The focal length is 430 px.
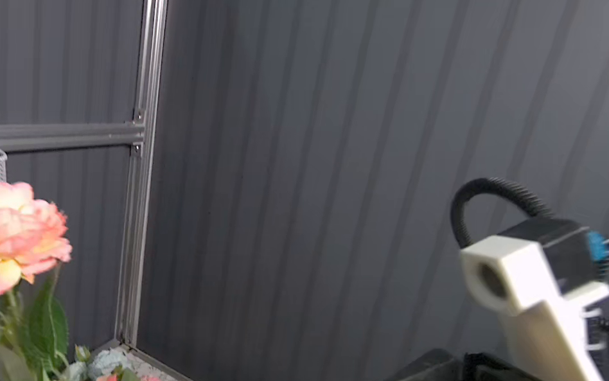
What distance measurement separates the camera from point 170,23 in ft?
2.696

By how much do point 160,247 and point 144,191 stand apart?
121mm

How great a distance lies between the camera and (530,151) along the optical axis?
67.6cm

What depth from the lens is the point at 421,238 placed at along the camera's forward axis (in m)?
0.724

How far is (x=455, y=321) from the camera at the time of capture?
28.40 inches

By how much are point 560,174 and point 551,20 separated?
180mm

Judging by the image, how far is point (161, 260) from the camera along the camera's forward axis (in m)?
0.895

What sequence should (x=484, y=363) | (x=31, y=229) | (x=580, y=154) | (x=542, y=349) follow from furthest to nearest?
(x=580, y=154) → (x=484, y=363) → (x=542, y=349) → (x=31, y=229)

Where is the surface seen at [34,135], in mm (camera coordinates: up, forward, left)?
(82, 594, 414)

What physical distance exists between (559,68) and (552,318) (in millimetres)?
494

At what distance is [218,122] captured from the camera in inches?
31.93

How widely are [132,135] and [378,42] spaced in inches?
18.01

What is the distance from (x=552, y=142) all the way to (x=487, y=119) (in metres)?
0.078

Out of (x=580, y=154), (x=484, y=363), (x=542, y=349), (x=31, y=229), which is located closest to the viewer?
(x=31, y=229)

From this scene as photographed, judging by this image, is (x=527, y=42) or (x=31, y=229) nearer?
(x=31, y=229)

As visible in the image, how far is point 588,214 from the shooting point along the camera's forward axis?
668mm

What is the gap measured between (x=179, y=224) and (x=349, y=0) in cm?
48.2

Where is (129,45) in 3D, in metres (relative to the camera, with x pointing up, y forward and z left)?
(0.254, 0.773, 0.327)

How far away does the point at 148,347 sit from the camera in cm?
94.3

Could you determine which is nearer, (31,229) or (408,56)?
(31,229)

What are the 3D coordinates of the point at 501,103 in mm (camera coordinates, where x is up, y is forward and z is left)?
(103, 679, -246)

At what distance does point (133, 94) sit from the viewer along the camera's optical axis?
31.93 inches

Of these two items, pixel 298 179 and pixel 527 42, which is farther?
pixel 298 179
